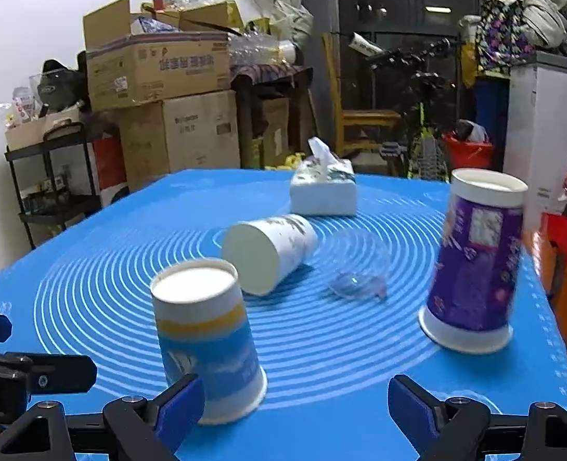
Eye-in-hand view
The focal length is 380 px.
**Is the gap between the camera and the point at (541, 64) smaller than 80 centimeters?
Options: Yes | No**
No

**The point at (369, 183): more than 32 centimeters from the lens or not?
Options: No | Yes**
Yes

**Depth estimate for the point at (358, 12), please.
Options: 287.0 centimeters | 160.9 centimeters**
287.0 centimeters

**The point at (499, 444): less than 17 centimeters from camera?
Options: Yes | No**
Yes

